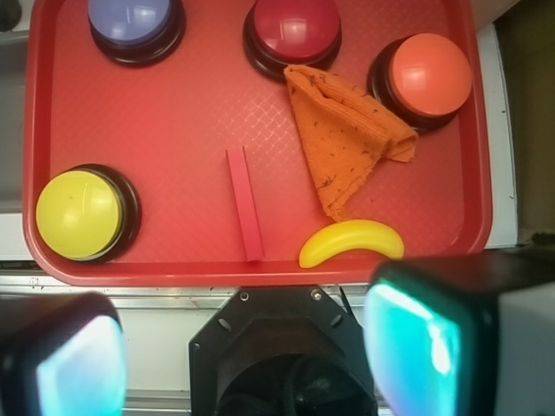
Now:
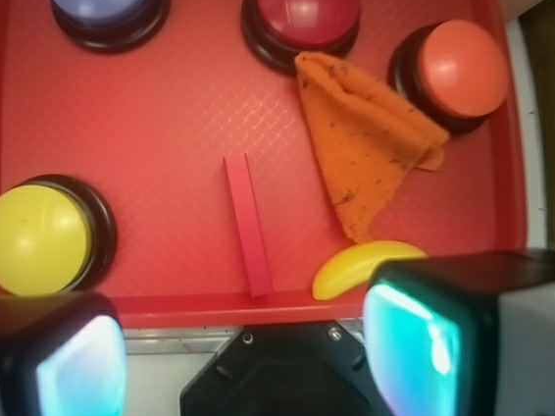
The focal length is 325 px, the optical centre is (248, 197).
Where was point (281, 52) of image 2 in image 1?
[275, 65]
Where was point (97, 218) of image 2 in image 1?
[127, 198]
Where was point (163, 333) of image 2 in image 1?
[177, 291]
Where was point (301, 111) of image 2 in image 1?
[292, 112]
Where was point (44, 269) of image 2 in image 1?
[86, 235]
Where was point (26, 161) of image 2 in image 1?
[70, 153]
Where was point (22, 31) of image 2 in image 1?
[65, 48]
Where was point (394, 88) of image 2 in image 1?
[371, 93]
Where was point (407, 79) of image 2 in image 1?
[381, 85]
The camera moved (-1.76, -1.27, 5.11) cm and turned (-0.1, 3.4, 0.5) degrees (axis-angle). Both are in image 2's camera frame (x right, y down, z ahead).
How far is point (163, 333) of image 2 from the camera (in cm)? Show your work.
Match in image 1: (177, 291)
Lens distortion: small
Without the rotation = (177, 291) rotated by (0.1, -3.4, -0.5) degrees = (157, 292)
Disparity in y = 292 - 333 = -41 px
Pixels from centre = 292 - 197 = 95 px
Depth = (focal length * move down - pixels from centre * move ahead) / disparity = (325 * (-1.27) - 95 * 5.11) / (-41) = (-412.75 - 485.45) / (-41) = -898.2 / (-41) = 21.9 cm
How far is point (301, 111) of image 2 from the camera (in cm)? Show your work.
Match in image 1: (292, 112)
Lens distortion: small
Without the rotation = (292, 112) rotated by (0.1, -3.4, -0.5) degrees = (272, 112)
Disparity in x = 272 - 301 = -29 px
Pixels from centre = 272 - 248 = 24 px
Depth = (focal length * move right - pixels from centre * move ahead) / disparity = (325 * (-1.76) - 24 * 5.11) / (-29) = (-572 - 122.64) / (-29) = -694.64 / (-29) = 24.0 cm
